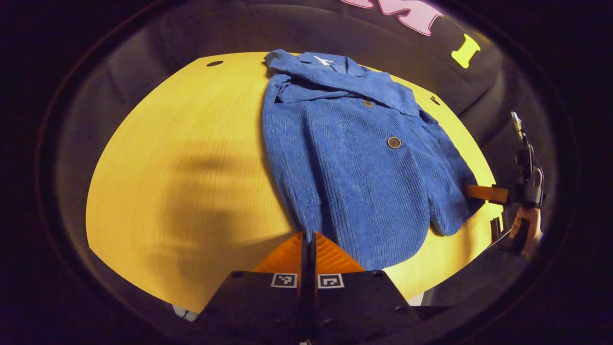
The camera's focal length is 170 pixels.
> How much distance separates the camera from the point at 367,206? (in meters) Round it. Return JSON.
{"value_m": 0.16}
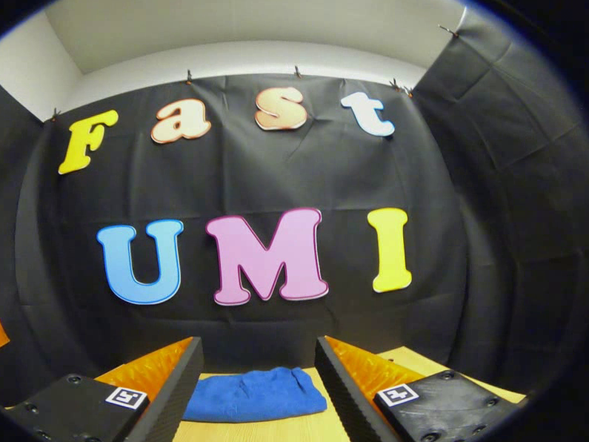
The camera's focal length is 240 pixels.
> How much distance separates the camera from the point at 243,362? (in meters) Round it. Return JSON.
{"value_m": 0.62}
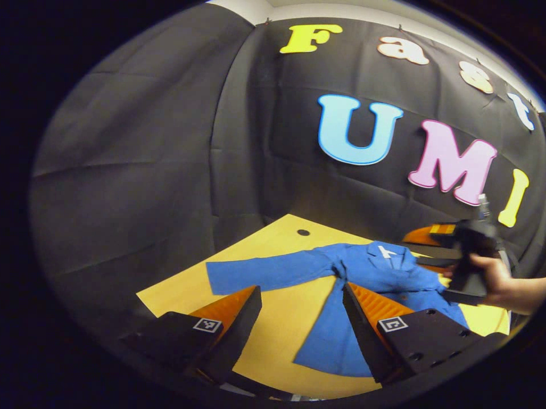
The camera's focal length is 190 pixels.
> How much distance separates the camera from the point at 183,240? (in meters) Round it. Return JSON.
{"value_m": 0.77}
